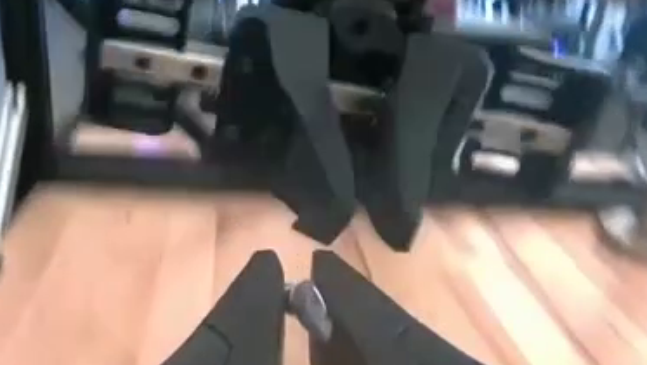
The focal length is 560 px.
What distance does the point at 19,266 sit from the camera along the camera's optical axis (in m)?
0.441

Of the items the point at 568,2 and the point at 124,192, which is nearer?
the point at 124,192

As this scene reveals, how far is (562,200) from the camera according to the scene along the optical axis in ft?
2.246

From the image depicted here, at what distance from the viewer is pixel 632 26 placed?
13.717 feet

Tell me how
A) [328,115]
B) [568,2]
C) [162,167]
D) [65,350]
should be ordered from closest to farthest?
[328,115] < [65,350] < [162,167] < [568,2]

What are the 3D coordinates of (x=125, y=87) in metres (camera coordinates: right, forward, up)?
(-0.071, 0.195, 0.034)

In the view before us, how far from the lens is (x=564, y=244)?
610 mm

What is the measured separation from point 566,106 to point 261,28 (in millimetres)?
113

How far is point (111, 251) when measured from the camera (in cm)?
48.3

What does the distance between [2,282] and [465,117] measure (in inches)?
15.52

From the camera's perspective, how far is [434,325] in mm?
452

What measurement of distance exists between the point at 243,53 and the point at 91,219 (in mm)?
414

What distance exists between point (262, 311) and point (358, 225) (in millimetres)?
513

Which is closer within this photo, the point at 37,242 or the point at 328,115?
the point at 328,115

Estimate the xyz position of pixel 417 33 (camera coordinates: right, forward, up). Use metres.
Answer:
(0.029, 0.187, 0.048)

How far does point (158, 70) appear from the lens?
18.8 centimetres

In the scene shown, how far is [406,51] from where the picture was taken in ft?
0.591

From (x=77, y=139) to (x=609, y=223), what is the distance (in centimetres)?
58.8

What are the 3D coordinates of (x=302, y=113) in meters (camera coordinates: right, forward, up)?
(-0.006, 0.147, 0.018)

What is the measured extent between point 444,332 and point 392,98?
319 millimetres

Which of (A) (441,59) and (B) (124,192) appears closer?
(A) (441,59)

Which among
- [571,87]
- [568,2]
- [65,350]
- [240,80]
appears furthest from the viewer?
[568,2]

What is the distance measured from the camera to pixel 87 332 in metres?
0.383
